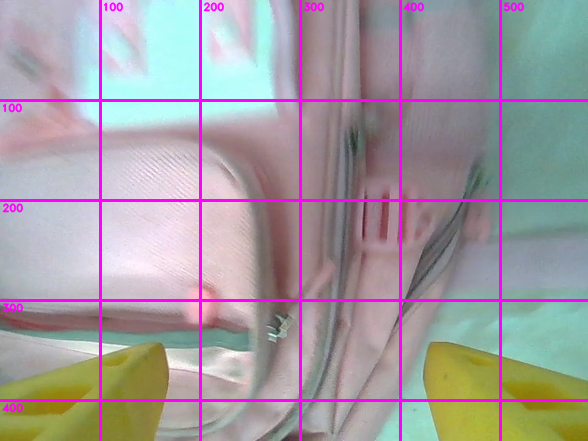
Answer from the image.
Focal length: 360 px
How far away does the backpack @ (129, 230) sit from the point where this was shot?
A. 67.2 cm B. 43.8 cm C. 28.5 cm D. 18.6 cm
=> D
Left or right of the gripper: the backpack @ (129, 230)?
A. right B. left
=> B
